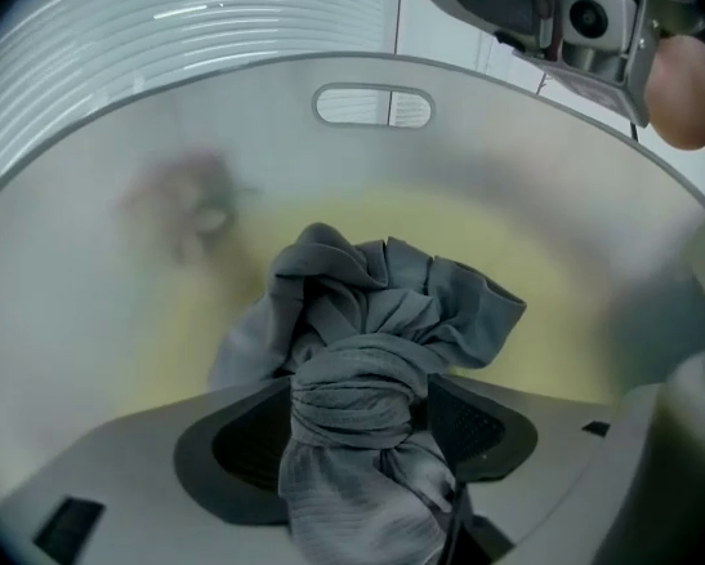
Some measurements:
Q: Need depth of pixel (x=322, y=106) from the camera.
1) 352 mm
2) 181 mm
A: 1)
Q: Tell me how far into the scene pixel (x=237, y=163) sits, measured from the camera.
1) 188 mm
2) 111 mm
3) 540 mm
4) 319 mm
A: 4)
Q: What's the camera depth reading for pixel (x=286, y=129)?
1) 340 mm
2) 218 mm
A: 1)
Q: What's the camera's distance to pixel (x=290, y=120)?
1) 201 mm
2) 334 mm
A: 2)
Q: How far are pixel (x=251, y=150) and pixel (x=293, y=128) from each other?
1) 100 mm
2) 155 mm
A: 1)
Q: How far from the camera would you say pixel (x=302, y=110) is?
1) 334 mm
2) 196 mm
A: 1)
Q: What's the camera's distance to pixel (x=293, y=128)?
1) 344 mm
2) 228 mm
3) 519 mm
A: 1)
